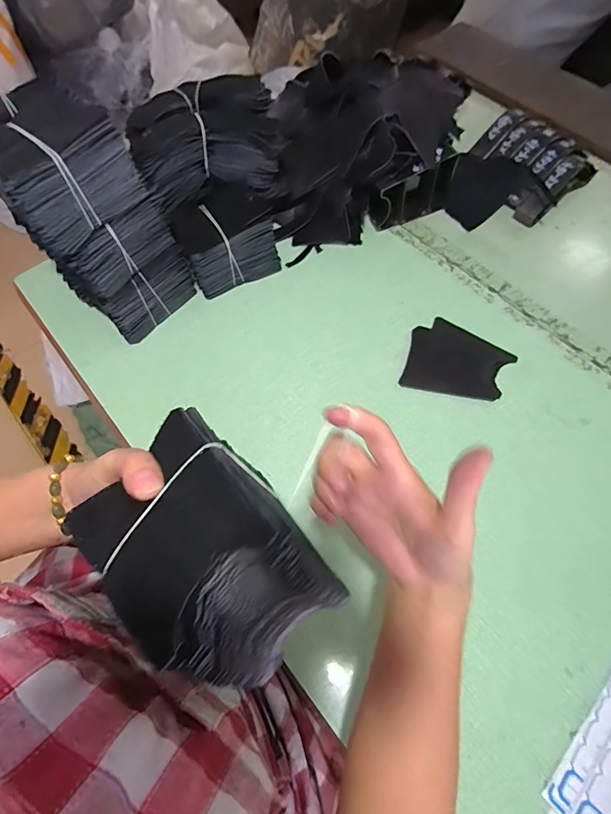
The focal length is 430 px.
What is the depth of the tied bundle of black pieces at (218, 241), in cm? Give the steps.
Opposite edges: (215, 185), (253, 282)
Actual size ~ 15.4 cm
Size in the image = sqrt((253 - 215)**2 + (282 - 185)**2) = 104 px
Depth = focal length * actual size / size in the image = 430 * 15.4 / 104 = 63.7 cm
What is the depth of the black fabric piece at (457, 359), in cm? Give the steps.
Opposite edges: (411, 334), (517, 361)
Actual size ~ 14.6 cm
Size in the image = sqrt((517 - 411)**2 + (361 - 334)**2) = 109 px
Depth = focal length * actual size / size in the image = 430 * 14.6 / 109 = 57.6 cm
